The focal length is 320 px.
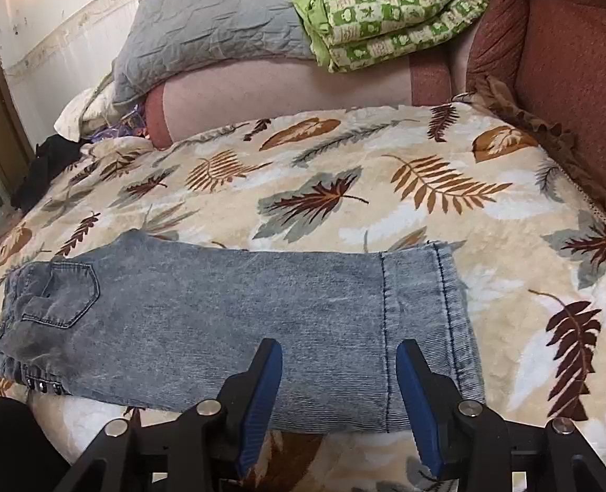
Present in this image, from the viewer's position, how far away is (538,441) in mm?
55

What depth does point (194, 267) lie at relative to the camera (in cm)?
35.2

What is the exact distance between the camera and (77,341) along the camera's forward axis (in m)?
0.296

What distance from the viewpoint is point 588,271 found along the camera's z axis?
23.3 centimetres

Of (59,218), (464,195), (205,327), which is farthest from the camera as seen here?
(59,218)

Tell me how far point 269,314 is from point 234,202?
23.9 centimetres

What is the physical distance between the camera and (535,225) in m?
0.305

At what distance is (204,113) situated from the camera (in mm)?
755

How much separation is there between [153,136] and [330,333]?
0.821m

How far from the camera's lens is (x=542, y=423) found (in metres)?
0.159

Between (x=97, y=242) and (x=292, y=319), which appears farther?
(x=97, y=242)

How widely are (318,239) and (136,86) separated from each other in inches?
29.82

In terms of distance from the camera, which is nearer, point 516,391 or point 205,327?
point 516,391

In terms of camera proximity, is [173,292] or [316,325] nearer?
[316,325]

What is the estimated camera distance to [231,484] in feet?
0.626

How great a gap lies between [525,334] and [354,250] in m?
0.191

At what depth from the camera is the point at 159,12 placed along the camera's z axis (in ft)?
2.242

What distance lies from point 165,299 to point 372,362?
222mm

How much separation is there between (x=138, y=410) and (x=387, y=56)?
729mm

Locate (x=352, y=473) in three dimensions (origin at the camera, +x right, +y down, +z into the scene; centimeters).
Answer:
(3.1, 15.9, 18.3)

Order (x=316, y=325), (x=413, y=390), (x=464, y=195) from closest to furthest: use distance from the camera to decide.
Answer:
(x=413, y=390), (x=316, y=325), (x=464, y=195)

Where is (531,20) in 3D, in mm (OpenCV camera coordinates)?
(498, -533, 460)

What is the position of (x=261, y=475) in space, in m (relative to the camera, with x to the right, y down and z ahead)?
(-0.035, 0.169, 0.194)
